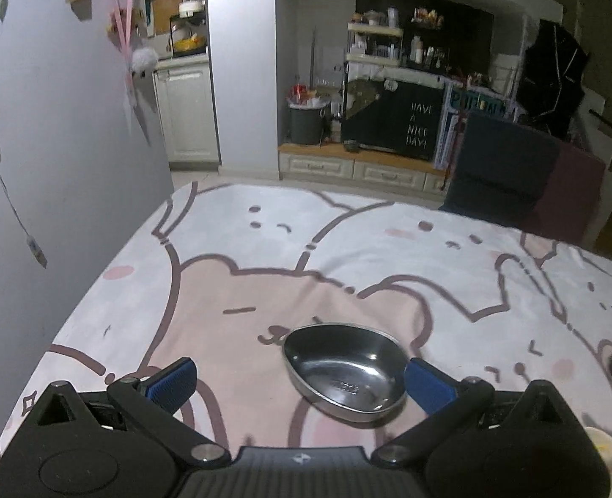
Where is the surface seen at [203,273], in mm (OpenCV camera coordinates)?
(-134, 30, 399)

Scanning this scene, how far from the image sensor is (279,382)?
0.936 feet

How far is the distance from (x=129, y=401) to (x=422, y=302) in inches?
14.02

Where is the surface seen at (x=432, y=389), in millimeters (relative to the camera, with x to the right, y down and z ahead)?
(49, 52, 105)

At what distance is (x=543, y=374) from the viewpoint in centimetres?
28.2

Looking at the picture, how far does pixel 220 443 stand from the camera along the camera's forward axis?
23.3 cm

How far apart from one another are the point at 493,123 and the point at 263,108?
144.1 centimetres

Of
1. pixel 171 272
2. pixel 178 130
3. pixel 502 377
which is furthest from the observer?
pixel 178 130

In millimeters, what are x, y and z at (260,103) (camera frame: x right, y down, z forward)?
(-286, -954, 1890)

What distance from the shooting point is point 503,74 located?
154.1 cm

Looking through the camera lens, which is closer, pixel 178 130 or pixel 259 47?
pixel 259 47

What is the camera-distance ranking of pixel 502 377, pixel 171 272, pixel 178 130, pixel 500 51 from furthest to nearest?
1. pixel 178 130
2. pixel 500 51
3. pixel 171 272
4. pixel 502 377

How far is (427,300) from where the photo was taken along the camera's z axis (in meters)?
0.373

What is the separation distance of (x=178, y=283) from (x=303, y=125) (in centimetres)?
182.2

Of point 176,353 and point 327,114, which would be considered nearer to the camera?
point 176,353

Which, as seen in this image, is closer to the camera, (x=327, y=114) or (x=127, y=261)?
(x=127, y=261)

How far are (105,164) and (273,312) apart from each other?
2.247 feet

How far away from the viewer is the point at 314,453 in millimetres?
56

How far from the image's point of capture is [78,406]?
65mm

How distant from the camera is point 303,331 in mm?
283

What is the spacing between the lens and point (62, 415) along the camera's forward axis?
6.7cm

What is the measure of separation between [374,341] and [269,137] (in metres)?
1.971

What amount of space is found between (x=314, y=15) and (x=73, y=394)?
8.125ft
